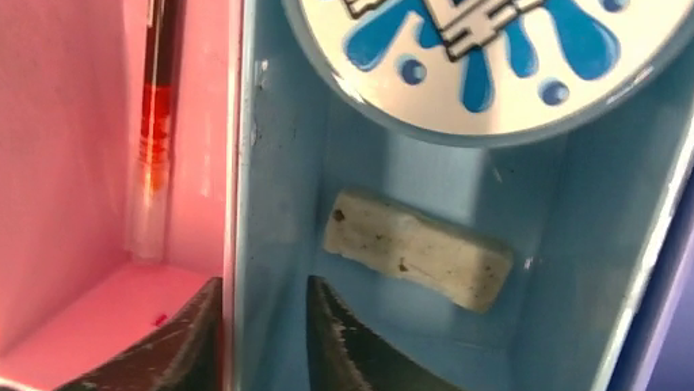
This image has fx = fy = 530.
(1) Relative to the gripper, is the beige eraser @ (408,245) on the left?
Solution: Nope
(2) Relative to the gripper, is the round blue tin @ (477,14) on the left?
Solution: Nope
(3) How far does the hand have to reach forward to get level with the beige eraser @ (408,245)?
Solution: 2.2 centimetres from the fingertips.
